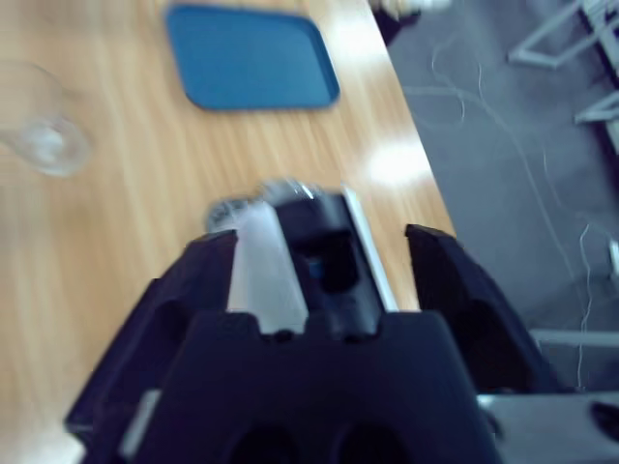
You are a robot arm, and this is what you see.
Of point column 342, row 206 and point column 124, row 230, point column 124, row 230 is lower.
